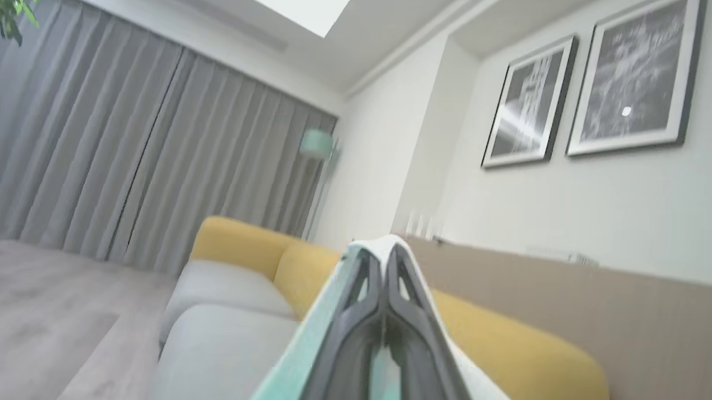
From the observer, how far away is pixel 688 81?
1.064 m

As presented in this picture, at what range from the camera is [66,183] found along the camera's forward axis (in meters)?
2.996

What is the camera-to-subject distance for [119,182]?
3151 millimetres

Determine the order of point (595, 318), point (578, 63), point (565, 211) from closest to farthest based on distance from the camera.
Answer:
1. point (595, 318)
2. point (565, 211)
3. point (578, 63)

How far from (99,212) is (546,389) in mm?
3556

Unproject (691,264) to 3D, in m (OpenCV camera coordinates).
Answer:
(0.955, 0.179, 0.888)

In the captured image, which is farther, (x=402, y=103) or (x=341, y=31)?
(x=341, y=31)

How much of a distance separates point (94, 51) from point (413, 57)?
8.835 ft

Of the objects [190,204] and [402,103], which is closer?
[402,103]

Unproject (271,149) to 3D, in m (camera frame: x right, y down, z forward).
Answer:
(-0.850, -0.502, 3.666)

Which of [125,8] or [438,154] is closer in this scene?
[438,154]

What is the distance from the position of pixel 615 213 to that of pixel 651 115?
35.9cm

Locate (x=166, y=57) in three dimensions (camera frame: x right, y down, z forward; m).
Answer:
(-1.702, -1.280, 3.326)

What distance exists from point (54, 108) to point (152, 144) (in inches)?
29.23

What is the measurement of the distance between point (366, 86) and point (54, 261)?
9.365ft

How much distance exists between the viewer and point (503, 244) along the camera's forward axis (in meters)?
1.547

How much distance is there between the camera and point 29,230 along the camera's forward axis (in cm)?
287.9

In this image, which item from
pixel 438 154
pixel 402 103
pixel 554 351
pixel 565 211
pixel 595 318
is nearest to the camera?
pixel 554 351

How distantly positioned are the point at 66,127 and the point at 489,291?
350.0cm

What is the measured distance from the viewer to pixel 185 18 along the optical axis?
10.940 ft

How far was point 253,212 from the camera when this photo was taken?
11.738 feet

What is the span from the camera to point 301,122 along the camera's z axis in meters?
3.793

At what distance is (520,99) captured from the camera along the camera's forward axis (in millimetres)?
1770
